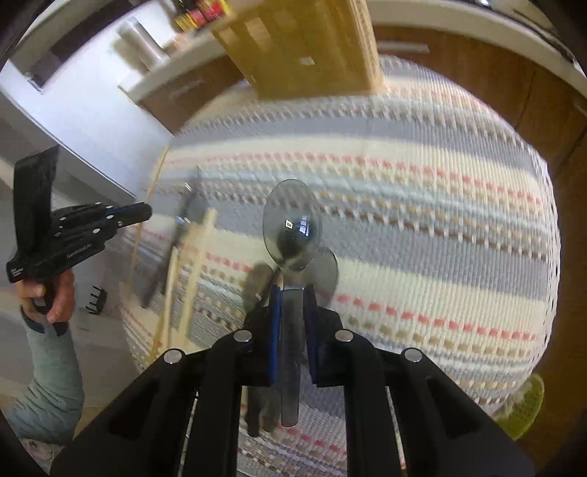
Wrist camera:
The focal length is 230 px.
- Along the viewing direction, how far away is the basket at x=305, y=44?
- Approximately 6.9 inches.
- Distance of the cloth at x=422, y=206 from the lens?
- The cloth at x=422, y=206 sits about 6.4 inches away.
- Can you tell how far pixel x=226, y=136 is from the camera?
- It's roughly 11.6 inches from the lens.
- How far does pixel x=247, y=403 lie from the point of view of this shot?
- It's roughly 6.3 inches from the lens.
